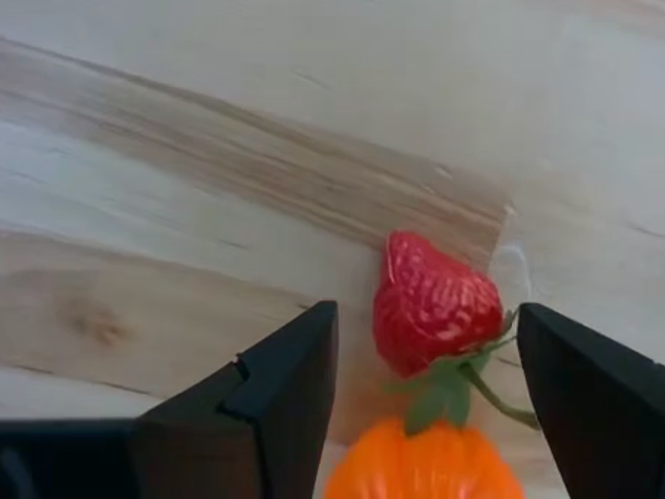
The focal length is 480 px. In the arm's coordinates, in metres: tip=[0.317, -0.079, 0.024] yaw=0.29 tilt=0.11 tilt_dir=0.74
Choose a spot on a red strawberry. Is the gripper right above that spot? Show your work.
Red strawberry: at (430, 303)
Spot straight below the gripper: (428, 316)
Offset right in the picture ≈ 0.001 m
Offset up in the picture ≈ 0.002 m
Picture right, in the arm's axes = (cos(yaw), sin(yaw)) = (cos(0.29), sin(0.29)) = (0.958, 0.286)
Picture up, in the arm's axes = (-sin(yaw), cos(yaw)) = (-0.286, 0.958)
Move = offset right × picture right + offset up × picture up = 0.001 × (0.958, 0.286) + 0.002 × (-0.286, 0.958) = (0.000, 0.002) m
Target = tip + move = (0.317, -0.079) + (0.000, 0.002) = (0.317, -0.077) m
Distance to move = √(0.000² + 0.002²) = 0.002 m
Lined up (within 0.02 m)? 0.002 < 0.02, so yes
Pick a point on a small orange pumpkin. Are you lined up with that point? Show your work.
Small orange pumpkin: at (418, 468)
Spot straight below the gripper: (428, 316)
Offset right in the picture ≈ -0.004 m
Offset up in the picture ≈ -0.032 m
Picture right, in the arm's axes = (cos(yaw), sin(yaw)) = (cos(0.29), sin(0.29)) = (0.958, 0.286)
Picture up, in the arm's axes = (-sin(yaw), cos(yaw)) = (-0.286, 0.958)
Move = offset right × picture right + offset up × picture up = -0.004 × (0.958, 0.286) + (-0.032) × (-0.286, 0.958) = (0.005, -0.032) m
Target = tip + move = (0.317, -0.079) + (0.005, -0.032) = (0.322, -0.111) m
Distance to move = √(0.005² + (-0.032)²) = 0.032 m
Lined up (within 0.02 m)? 0.032 ≥ 0.02, so no
